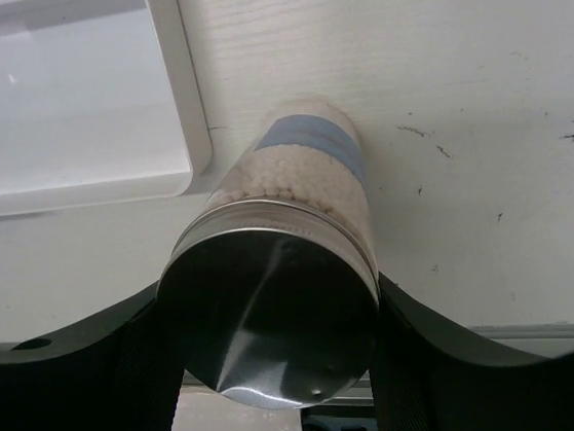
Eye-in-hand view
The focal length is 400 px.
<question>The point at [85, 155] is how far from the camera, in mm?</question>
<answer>About 255 millimetres.</answer>
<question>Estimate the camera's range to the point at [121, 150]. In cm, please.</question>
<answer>About 25.0 centimetres.</answer>
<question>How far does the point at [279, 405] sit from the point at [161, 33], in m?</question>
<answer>About 0.173 metres.</answer>
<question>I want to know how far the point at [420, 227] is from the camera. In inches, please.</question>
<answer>About 9.8 inches.</answer>
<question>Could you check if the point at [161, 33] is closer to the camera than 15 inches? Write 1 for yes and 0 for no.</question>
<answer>1</answer>
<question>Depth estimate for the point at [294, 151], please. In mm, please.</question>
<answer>About 143 millimetres.</answer>
